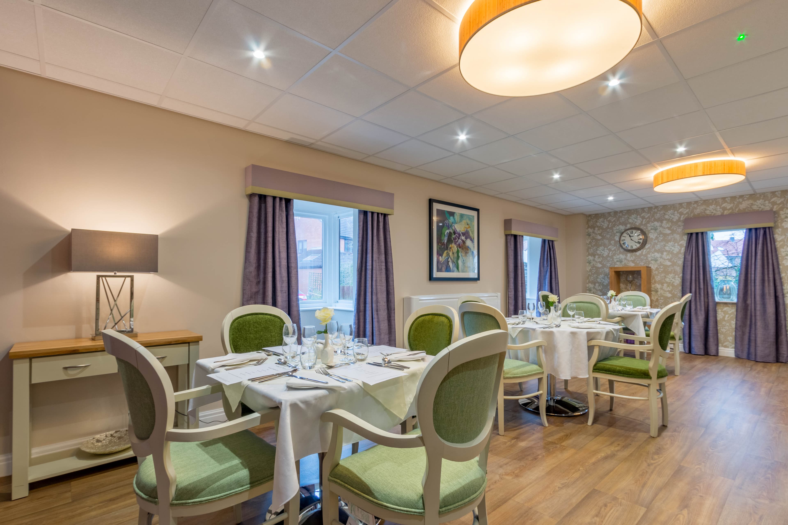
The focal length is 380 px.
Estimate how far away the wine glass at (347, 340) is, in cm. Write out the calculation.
Edges: (346, 323), (349, 361)
Physical size ≈ 21.7 cm
Apparent size = sqrt((349 - 346)^2 + (361 - 323)^2) = 38 px
Distance from the camera = focal length * physical size / apparent size = 380 * 21.7 / 38 = 217.0 cm
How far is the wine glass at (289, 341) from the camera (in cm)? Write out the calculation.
Edges: (289, 323), (289, 363)
Physical size ≈ 21.8 cm
Apparent size = 363 - 323 = 40 px
Distance from the camera = focal length * physical size / apparent size = 380 * 21.8 / 40 = 207.1 cm
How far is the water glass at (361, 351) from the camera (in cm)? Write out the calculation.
Edges: (361, 337), (360, 361)
Physical size ≈ 14.0 cm
Apparent size = sqrt((361 - 360)^2 + (361 - 337)^2) = 24 px
Distance from the camera = focal length * physical size / apparent size = 380 * 14.0 / 24 = 221.7 cm
